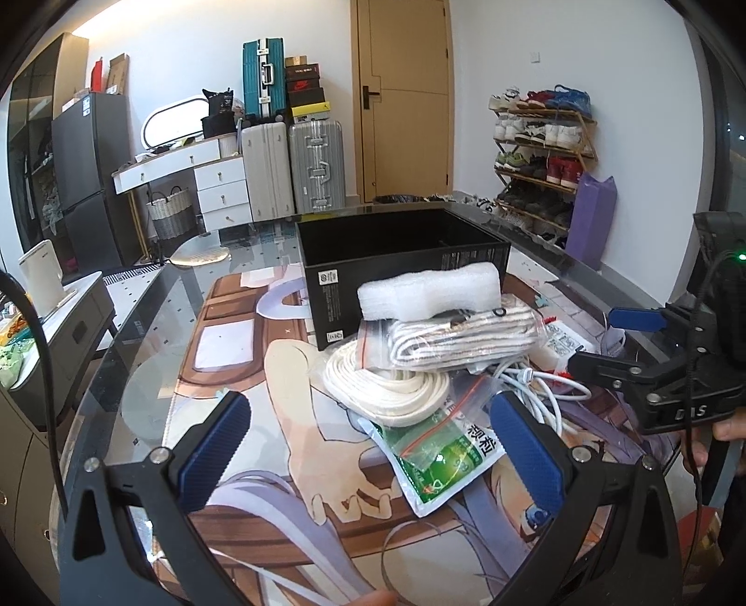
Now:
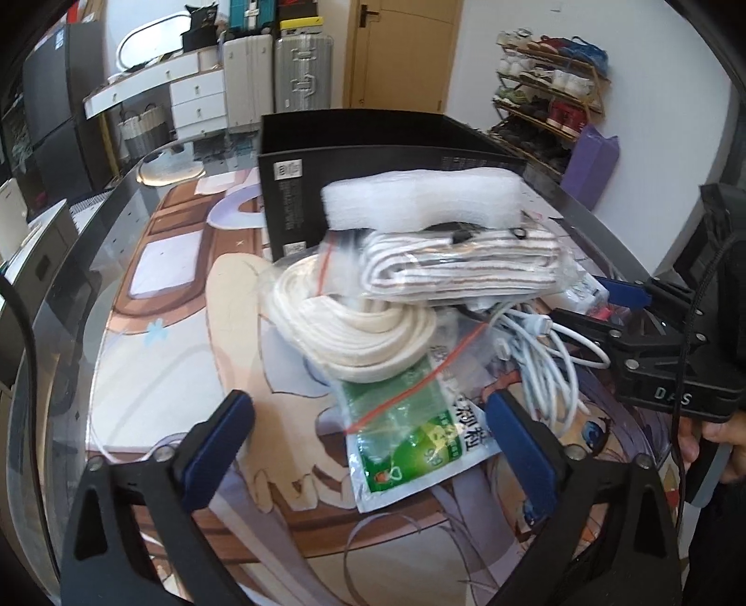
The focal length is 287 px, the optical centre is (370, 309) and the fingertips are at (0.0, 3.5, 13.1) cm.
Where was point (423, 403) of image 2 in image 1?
[445, 435]
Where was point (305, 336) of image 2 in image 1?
[357, 399]
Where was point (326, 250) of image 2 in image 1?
[363, 336]
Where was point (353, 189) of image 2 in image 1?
[379, 290]
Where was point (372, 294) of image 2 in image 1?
[398, 366]
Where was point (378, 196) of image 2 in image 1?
[398, 296]
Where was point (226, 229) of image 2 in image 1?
[274, 319]
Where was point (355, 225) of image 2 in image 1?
[382, 316]
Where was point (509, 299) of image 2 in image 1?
[504, 360]
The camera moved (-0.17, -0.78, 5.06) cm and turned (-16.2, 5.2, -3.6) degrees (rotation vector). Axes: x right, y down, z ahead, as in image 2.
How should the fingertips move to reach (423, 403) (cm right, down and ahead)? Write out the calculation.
In image 1: (445, 435)
Lens distortion: too large to triangulate
Estimated depth ≈ 10.9 cm
Right of the camera ≈ 2.1 cm
Down from the camera ≈ 3.7 cm
From the fingertips = (right, down, depth) - fingertips = (2.1, 3.7, 10.9) - (0.0, 3.5, 13.1) = (2.1, 0.2, -2.2) cm
Would closing now pinch that exact spot? maybe
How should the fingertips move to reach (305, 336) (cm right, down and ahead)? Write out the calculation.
In image 1: (357, 399)
Lens distortion: too large to triangulate
Estimated depth ≈ 11.3 cm
Right of the camera = (x - centre x) · depth / focal length = (305 - 370) · 11.3 / 287 = -2.6 cm
Down from the camera = (y - centre y) · depth / focal length = (336 - 309) · 11.3 / 287 = 1.1 cm
From the fingertips = (right, down, depth) - fingertips = (-2.6, 1.1, 11.3) - (0.0, 3.5, 13.1) = (-2.6, -2.4, -1.8) cm
Would closing now pinch that exact spot? no
